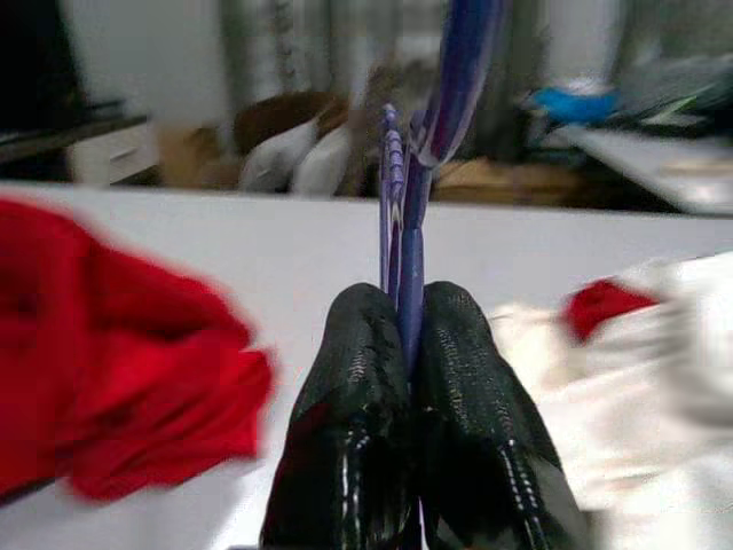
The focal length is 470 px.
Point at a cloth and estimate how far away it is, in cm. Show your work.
Position in the image: (604, 300)
Edge pixels: (568, 323), (630, 290)
Span in the image = √((630 - 568)² + (323 - 290)²) = 70 px
Physical span ≈ 5.2 cm
Distance from the camera = focal length · physical span / span in the image = 470 · 5.2 / 70 = 34.9 cm
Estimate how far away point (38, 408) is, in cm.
23.6
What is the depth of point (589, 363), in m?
0.32
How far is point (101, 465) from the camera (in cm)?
24.9
